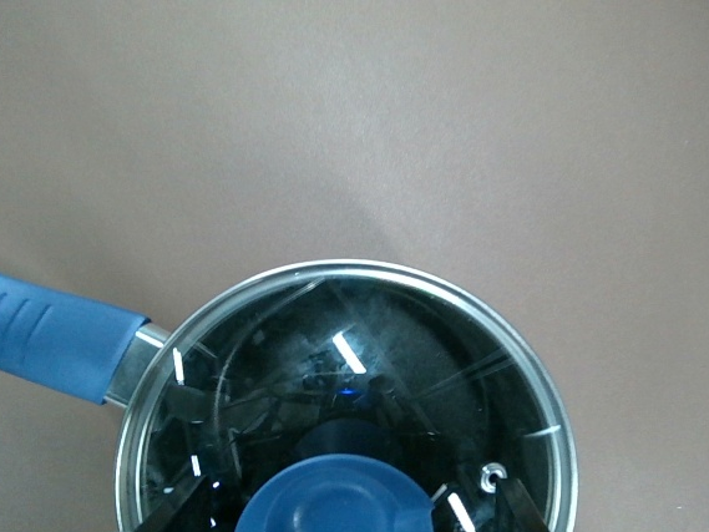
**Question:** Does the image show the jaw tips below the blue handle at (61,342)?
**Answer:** yes

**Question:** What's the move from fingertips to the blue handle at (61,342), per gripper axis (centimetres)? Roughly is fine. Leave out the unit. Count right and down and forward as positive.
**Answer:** (-11, -5, 2)

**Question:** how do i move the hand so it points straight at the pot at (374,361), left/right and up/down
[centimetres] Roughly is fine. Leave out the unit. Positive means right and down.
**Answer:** (1, -3)

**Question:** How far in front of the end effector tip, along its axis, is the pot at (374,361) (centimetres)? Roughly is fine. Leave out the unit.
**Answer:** 4

